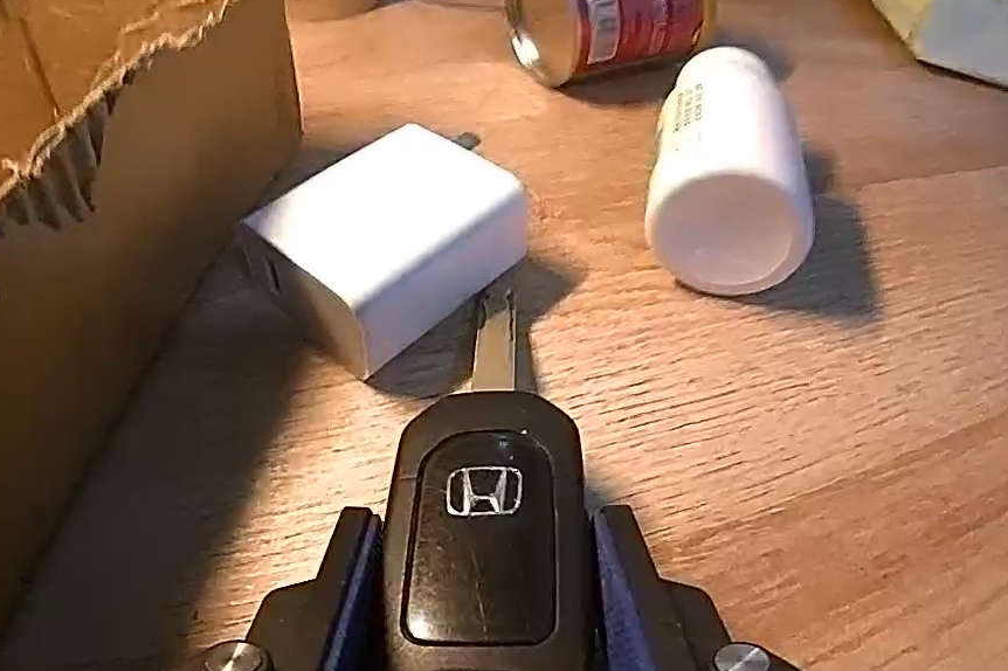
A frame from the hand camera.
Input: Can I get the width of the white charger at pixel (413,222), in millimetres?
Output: My estimate is 62 millimetres.
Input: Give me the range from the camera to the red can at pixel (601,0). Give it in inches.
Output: About 9 inches from the camera.
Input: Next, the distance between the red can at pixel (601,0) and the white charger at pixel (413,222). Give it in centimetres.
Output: 12 centimetres or so.
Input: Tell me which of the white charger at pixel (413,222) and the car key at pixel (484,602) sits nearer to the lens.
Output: That would be the car key.
